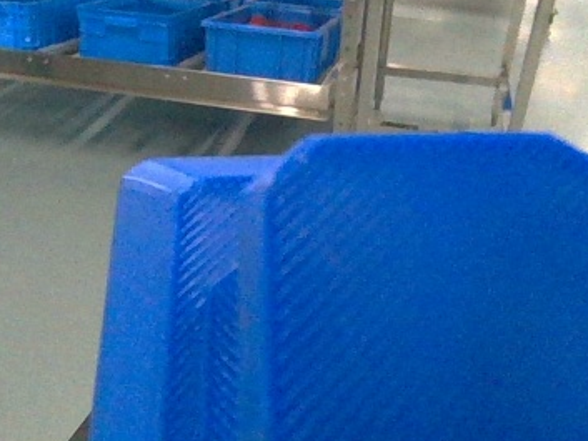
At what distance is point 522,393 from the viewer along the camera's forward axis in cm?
5.7

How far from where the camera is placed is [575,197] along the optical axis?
0.065 meters

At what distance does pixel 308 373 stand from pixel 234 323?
14 millimetres

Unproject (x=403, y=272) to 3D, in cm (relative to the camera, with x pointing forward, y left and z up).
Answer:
(6.2, -1.0, -0.5)

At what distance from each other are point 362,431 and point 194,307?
0.025 m

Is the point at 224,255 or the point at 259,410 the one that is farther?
the point at 224,255

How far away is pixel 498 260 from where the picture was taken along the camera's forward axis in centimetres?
6.2

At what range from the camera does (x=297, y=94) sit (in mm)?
1981

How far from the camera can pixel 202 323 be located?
72 mm

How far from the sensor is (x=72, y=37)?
231.3cm

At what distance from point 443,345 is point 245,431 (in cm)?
1.9

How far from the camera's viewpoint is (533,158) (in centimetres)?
6.6

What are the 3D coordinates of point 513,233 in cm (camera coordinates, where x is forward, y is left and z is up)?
(6.3, -2.1, -0.1)

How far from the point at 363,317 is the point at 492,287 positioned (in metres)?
0.012

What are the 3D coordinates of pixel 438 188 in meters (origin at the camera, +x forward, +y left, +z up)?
(0.064, -0.014, 0.003)

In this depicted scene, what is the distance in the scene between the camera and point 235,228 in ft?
0.227

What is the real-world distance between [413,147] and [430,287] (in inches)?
0.54

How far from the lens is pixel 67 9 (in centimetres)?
226.8

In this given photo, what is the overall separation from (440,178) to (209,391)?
0.031 metres
